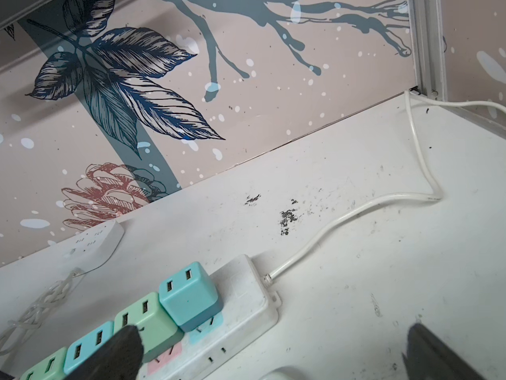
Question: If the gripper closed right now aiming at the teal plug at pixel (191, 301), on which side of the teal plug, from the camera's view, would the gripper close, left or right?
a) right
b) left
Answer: a)

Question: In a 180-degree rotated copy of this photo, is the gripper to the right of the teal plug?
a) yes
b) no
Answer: b)

